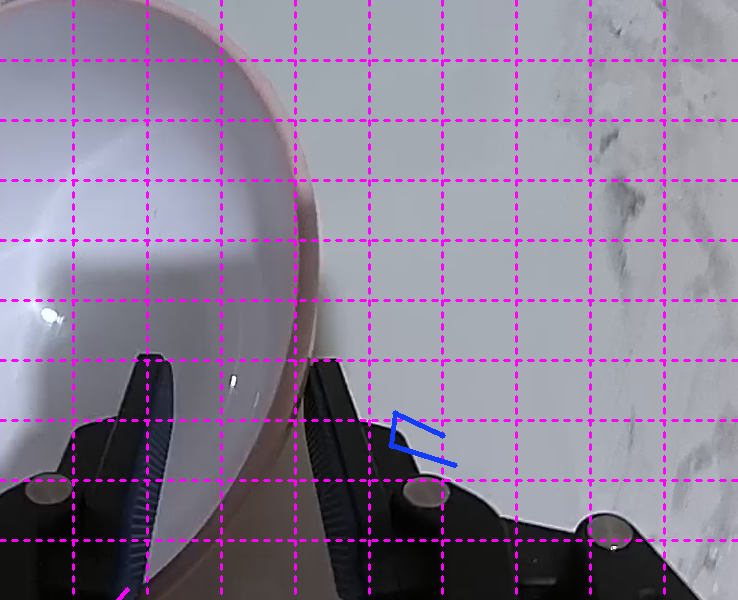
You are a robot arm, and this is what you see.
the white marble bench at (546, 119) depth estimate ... 8.7 inches
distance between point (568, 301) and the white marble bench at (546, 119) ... 2.8 inches
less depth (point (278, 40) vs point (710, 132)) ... point (710, 132)
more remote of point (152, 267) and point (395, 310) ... point (395, 310)
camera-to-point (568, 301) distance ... 7.8 inches
